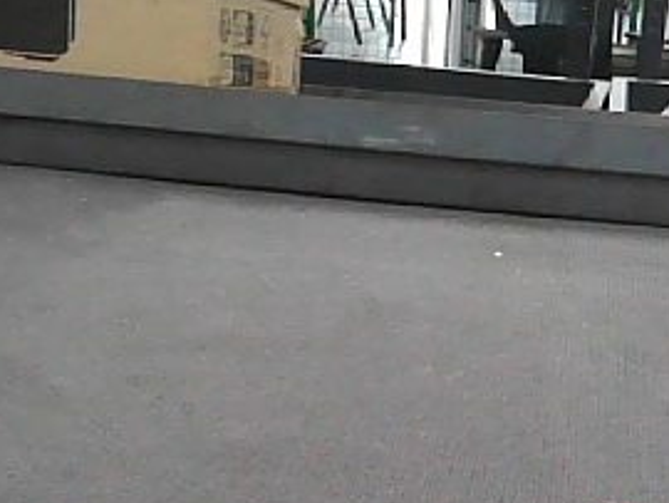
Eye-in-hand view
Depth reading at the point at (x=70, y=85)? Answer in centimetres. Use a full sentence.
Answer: In this image, the depth of the point at (x=70, y=85) is roughly 96.9cm.
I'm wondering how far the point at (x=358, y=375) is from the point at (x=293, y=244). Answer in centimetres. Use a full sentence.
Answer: distance from the point at (x=293, y=244) to the point at (x=358, y=375) is roughly 23.2cm
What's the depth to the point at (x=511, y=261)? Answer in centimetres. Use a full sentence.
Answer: Along the camera's viewing axis, the point at (x=511, y=261) is 80.1cm out.
